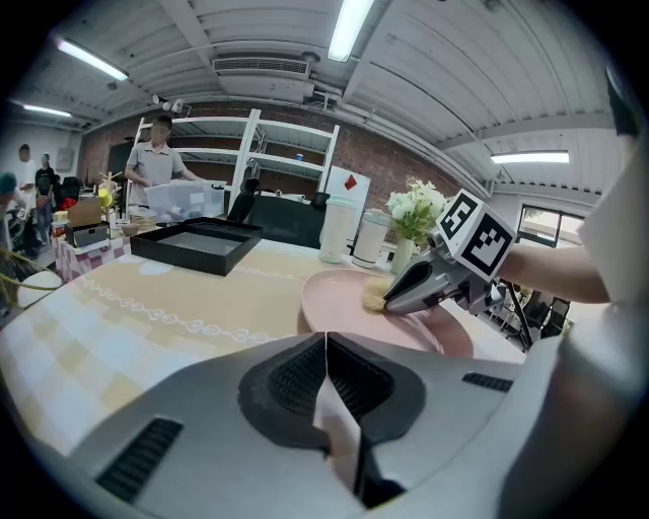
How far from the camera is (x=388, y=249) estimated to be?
85.45 inches

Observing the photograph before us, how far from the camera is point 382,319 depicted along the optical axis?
217mm

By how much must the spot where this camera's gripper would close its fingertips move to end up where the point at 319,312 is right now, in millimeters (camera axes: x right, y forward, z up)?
(-14, 85, -18)

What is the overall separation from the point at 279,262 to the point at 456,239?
1.099 ft

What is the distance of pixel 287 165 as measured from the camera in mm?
1683

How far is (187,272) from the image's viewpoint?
0.203 meters

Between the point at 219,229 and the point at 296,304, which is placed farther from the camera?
the point at 219,229

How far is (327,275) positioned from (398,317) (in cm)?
14.2

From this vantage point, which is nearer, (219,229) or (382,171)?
(219,229)

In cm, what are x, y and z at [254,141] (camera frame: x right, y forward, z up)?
(-104.6, 182.8, 173.9)

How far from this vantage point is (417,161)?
7.639 ft

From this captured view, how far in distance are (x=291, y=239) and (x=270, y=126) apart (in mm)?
1437

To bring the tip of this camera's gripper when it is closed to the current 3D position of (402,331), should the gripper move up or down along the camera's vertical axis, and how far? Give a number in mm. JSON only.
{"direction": "down", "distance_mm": 54}

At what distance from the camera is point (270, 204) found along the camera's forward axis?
3.839 ft

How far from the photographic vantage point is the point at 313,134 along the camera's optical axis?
58.63 inches

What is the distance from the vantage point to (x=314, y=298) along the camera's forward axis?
0.697 feet

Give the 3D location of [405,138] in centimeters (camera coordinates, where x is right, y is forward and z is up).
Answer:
(130.4, 193.6, 194.9)

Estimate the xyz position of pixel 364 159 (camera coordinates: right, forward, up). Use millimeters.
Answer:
(660, 2235, 1635)

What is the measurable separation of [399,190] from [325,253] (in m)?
2.704

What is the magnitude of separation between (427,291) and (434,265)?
43 mm

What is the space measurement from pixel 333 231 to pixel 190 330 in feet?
1.227

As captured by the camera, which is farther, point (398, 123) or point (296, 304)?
point (398, 123)

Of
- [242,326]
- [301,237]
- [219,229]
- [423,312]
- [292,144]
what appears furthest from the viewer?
[292,144]

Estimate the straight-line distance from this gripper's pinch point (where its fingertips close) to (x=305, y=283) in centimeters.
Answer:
10.0

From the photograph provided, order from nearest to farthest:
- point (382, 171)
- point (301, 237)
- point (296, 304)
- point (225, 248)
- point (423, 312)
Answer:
point (296, 304)
point (423, 312)
point (225, 248)
point (301, 237)
point (382, 171)

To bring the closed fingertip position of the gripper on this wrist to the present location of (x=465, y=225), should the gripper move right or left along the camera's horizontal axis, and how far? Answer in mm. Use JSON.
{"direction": "right", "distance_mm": 138}

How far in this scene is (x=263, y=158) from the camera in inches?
59.15
